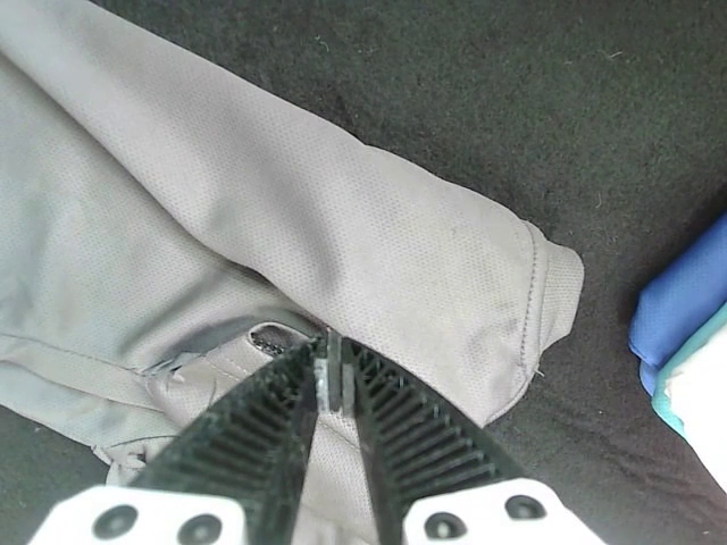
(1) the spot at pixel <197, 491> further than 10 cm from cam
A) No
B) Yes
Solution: A) No
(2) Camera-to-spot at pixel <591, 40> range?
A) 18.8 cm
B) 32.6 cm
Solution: A) 18.8 cm
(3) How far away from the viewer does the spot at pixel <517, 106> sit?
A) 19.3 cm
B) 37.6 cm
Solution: A) 19.3 cm
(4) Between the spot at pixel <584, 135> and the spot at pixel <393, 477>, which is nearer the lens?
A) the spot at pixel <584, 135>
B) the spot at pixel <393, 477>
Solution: B) the spot at pixel <393, 477>
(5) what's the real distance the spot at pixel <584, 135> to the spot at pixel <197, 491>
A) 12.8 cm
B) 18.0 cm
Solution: B) 18.0 cm
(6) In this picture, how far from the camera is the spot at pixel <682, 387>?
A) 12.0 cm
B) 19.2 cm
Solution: B) 19.2 cm
